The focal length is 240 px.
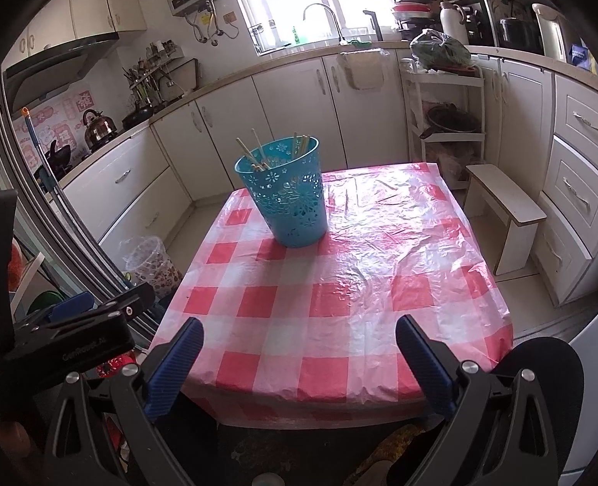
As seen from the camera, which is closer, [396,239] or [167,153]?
[396,239]

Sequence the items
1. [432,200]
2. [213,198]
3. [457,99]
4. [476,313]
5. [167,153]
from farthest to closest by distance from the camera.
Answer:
[213,198] → [167,153] → [457,99] → [432,200] → [476,313]

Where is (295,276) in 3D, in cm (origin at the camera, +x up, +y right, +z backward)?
(-5.2, -0.5, -36.4)

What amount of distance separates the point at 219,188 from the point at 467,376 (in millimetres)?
1644

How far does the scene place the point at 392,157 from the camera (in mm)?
1228

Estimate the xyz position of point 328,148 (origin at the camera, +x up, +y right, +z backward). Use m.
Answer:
(0.531, 0.162, -1.254)

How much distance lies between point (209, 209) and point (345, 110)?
1096mm

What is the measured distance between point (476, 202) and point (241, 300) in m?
1.01

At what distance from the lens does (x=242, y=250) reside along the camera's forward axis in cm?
44.6

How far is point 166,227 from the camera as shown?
1.36m

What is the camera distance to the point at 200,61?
1296mm

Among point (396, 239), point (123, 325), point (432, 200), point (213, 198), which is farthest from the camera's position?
point (213, 198)

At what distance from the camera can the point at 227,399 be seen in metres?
0.28

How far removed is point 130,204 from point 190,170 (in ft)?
1.63

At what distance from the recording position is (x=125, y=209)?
3.420 ft

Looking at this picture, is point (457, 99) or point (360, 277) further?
point (457, 99)

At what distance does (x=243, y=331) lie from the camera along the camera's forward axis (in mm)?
309

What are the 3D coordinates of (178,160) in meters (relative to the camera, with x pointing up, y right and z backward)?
(0.563, -0.808, -1.378)

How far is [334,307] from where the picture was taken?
0.997 feet

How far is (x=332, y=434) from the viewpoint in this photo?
475 mm

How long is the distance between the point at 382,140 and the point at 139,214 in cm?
142.8

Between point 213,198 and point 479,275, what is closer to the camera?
point 479,275

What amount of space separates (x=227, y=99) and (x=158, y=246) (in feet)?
2.81
